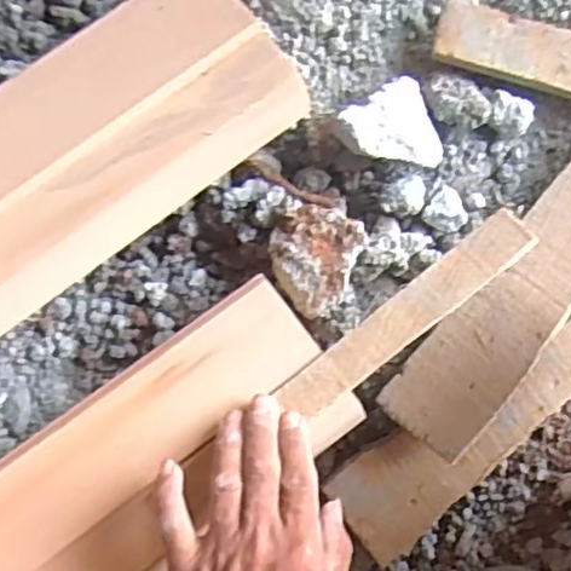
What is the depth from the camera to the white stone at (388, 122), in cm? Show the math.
Edges: (332, 130), (436, 130)
Actual size parallel to the image plane ~ 7.3 cm
Size in pixels = 436 - 332 = 104 px
Focal length ~ 690 px
Depth = focal length * actual size / size in pixels = 690 * 7.3 / 104 = 48.4 cm
